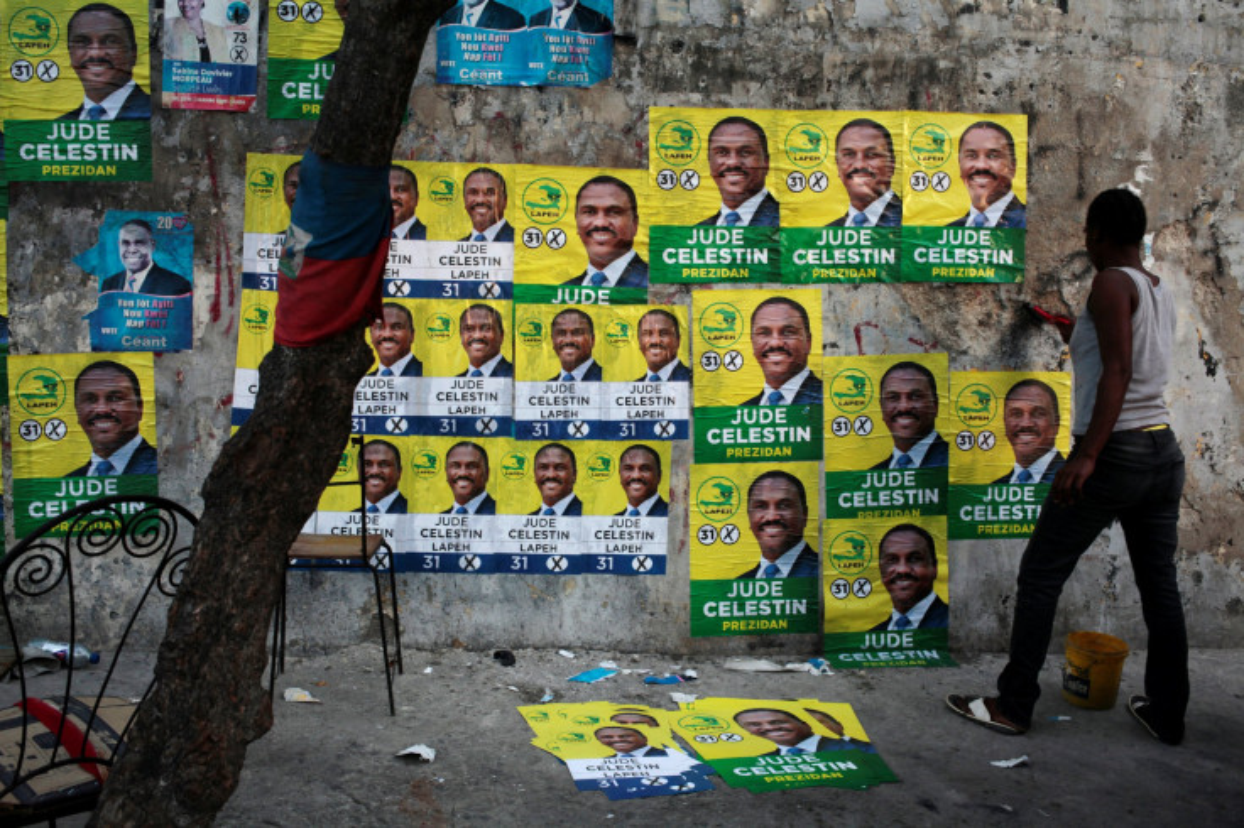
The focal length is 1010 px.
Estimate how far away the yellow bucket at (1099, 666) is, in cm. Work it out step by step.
Endpoints: (1095, 631), (1095, 710)
Physical span ≈ 34.5 cm
Apparent span = 710 - 631 = 79 px
Distance = focal length × physical span / apparent span = 1010 × 34.5 / 79 = 441.1 cm
